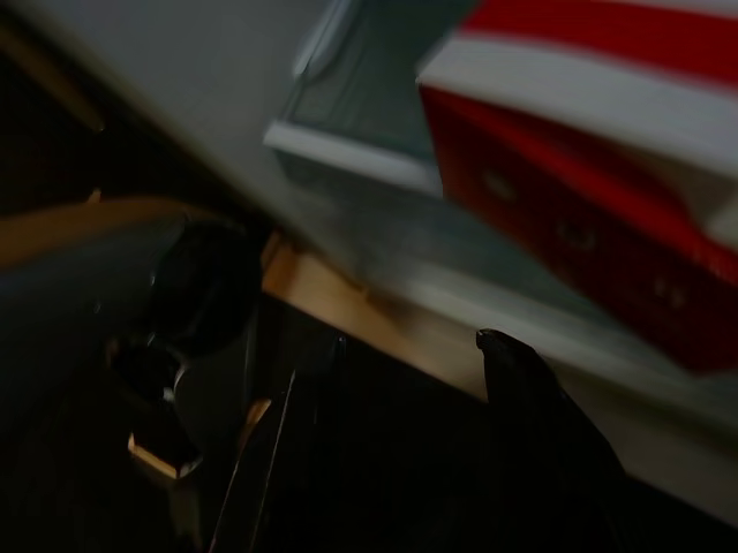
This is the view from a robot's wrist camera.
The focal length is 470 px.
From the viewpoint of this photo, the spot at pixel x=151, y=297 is 305 millimeters away.
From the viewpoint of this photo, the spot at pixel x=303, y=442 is 73 millimeters away.
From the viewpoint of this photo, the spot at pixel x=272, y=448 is 72 millimeters away.
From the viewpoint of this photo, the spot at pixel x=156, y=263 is 298 millimeters away.
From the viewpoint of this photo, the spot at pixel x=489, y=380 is 100 millimeters away.
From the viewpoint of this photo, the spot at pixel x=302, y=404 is 80 millimeters away.
